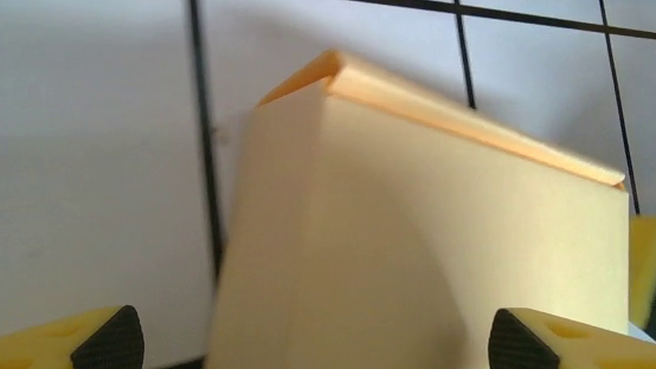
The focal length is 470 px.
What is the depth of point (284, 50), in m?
0.136
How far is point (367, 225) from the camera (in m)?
0.086
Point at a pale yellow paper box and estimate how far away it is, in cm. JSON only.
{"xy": [397, 218], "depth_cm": 8.8}
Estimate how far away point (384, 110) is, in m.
0.091
